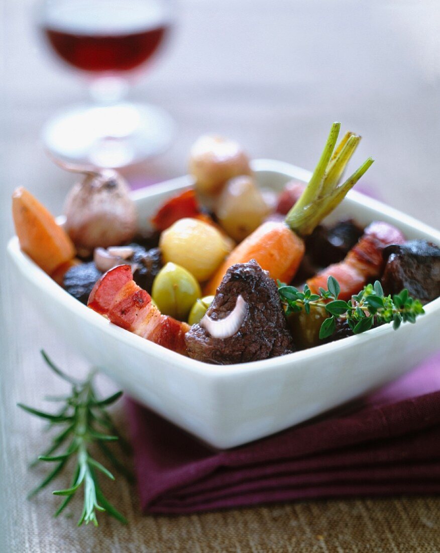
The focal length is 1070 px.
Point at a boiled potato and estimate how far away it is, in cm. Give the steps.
Position in the image: (194, 247)
Opposite edges: (161, 234), (224, 259)
Size in the image = sqrt((224 - 161)^2 + (259 - 234)^2) = 68 px
Physical size ≈ 2.9 cm
Depth = focal length * physical size / size in the image = 1070 * 2.9 / 68 = 45.6 cm
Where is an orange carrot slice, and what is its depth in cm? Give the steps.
Position in the image: (265, 253)
Opposite edges: (203, 291), (302, 239)
Size in the image = sqrt((302 - 203)^2 + (291 - 239)^2) = 112 px
Physical size ≈ 4.7 cm
Depth = focal length * physical size / size in the image = 1070 * 4.7 / 112 = 44.9 cm
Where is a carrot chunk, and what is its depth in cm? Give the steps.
Position in the image: (39, 232)
Opposite edges: (14, 191), (60, 264)
Size in the image = sqrt((60 - 14)^2 + (264 - 191)^2) = 86 px
Physical size ≈ 3.7 cm
Depth = focal length * physical size / size in the image = 1070 * 3.7 / 86 = 46.0 cm
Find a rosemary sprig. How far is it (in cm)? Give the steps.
Position in the image: (80, 440)
Opposite edges: (44, 352), (94, 525)
Size in the image = sqrt((94 - 44)^2 + (525 - 352)^2) = 180 px
Physical size ≈ 7.5 cm
Depth = focal length * physical size / size in the image = 1070 * 7.5 / 180 = 44.6 cm
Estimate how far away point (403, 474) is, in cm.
42.8
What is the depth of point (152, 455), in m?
0.443
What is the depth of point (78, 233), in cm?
48.5
